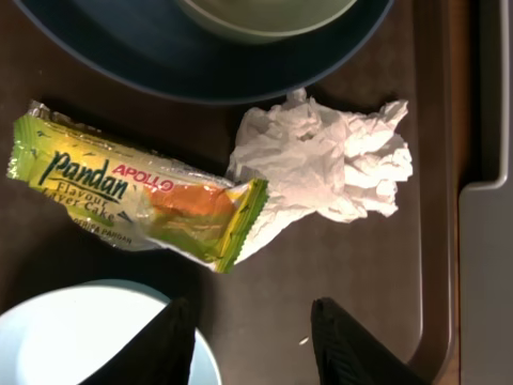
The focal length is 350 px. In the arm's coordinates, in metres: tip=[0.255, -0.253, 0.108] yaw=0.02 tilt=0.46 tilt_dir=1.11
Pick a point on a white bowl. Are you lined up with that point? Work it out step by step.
White bowl: pixel (50, 341)
Going straight down, the gripper lands at: (208, 247)
Error right in the image ~ -0.086 m
Error up in the image ~ -0.054 m
Image right, in the arm's axes = (cos(yaw), sin(yaw)) = (cos(0.02), sin(0.02)) = (1.000, 0.020)
Image up, in the arm's axes = (-sin(yaw), cos(yaw)) = (-0.020, 1.000)
Move = error right * image right + error up * image up = -0.086 * (1.000, 0.020) + (-0.054) * (-0.020, 1.000) = (-0.085, -0.056) m
Target = tip + move = (0.255, -0.253) + (-0.085, -0.056) = (0.170, -0.309) m
Distance to move = sqrt((-0.085)**2 + (-0.056)**2) = 0.102 m
Lined up (within 0.02 m)? 0.102 >= 0.02, so no
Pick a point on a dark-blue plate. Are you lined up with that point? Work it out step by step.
Dark-blue plate: pixel (134, 37)
Going straight down, the gripper lands at: (208, 247)
Error right in the image ~ -0.040 m
Error up in the image ~ 0.115 m
Image right, in the arm's axes = (cos(yaw), sin(yaw)) = (cos(0.02), sin(0.02)) = (1.000, 0.020)
Image up, in the arm's axes = (-sin(yaw), cos(yaw)) = (-0.020, 1.000)
Move = error right * image right + error up * image up = -0.040 * (1.000, 0.020) + 0.115 * (-0.020, 1.000) = (-0.042, 0.114) m
Target = tip + move = (0.255, -0.253) + (-0.042, 0.114) = (0.213, -0.139) m
Distance to move = sqrt((-0.042)**2 + 0.114**2) = 0.121 m
Lined up (within 0.02 m)? 0.121 >= 0.02, so no
